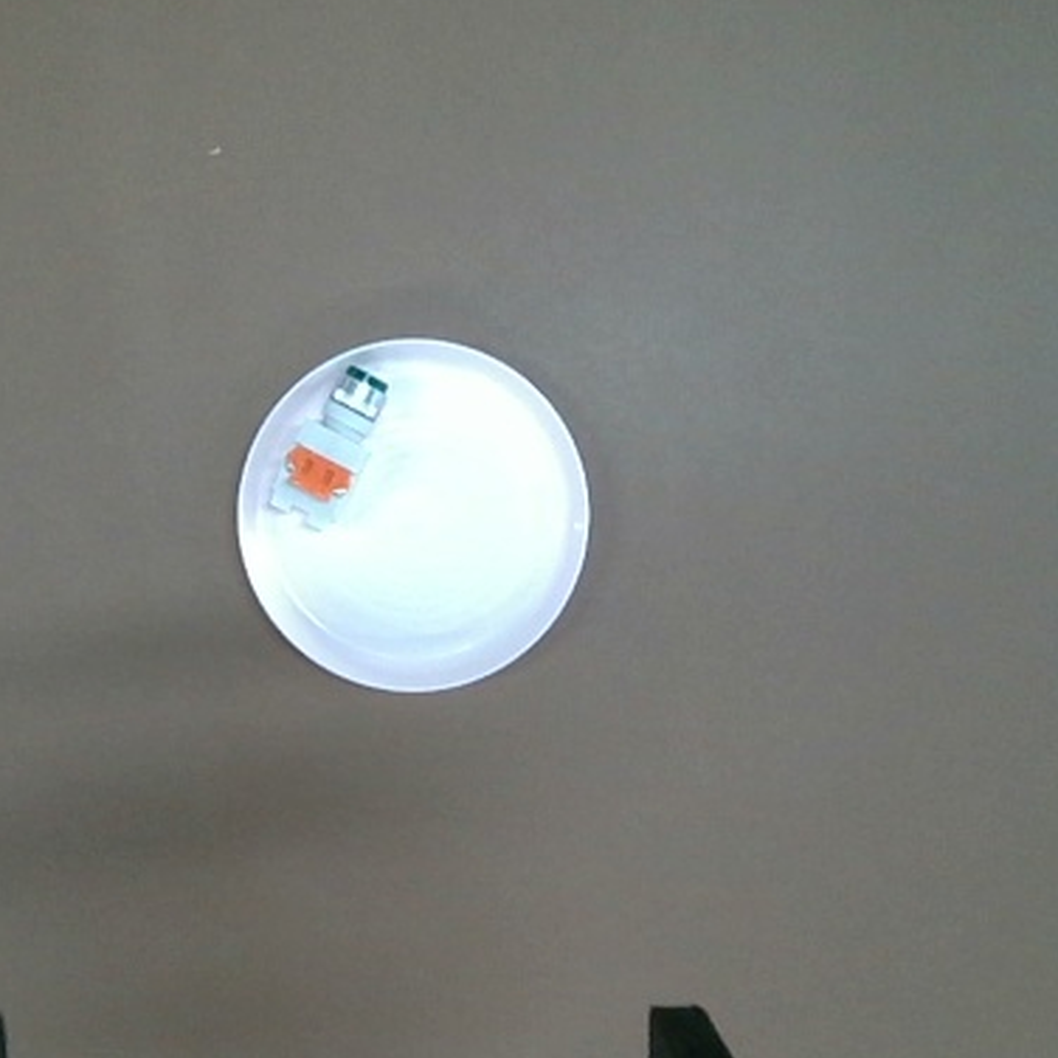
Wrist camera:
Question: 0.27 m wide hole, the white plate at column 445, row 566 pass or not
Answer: Yes

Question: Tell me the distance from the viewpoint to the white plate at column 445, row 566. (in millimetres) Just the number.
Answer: 590

